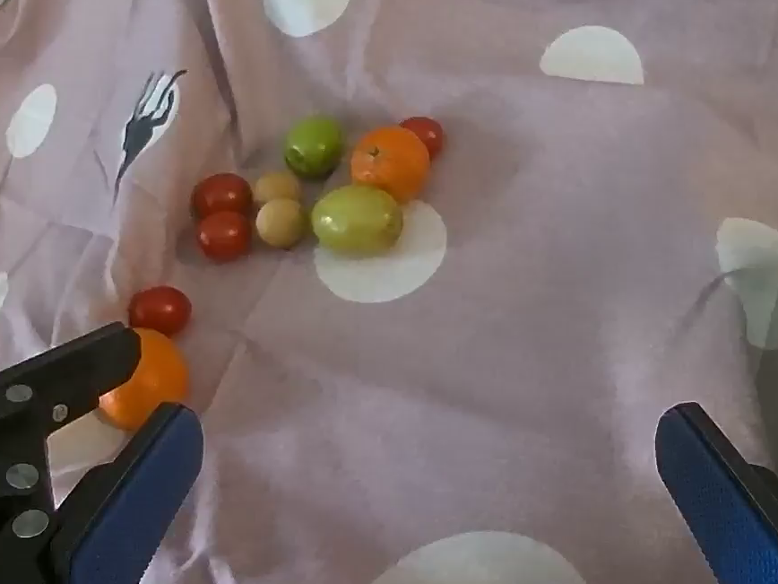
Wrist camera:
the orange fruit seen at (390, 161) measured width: 4.0 cm.
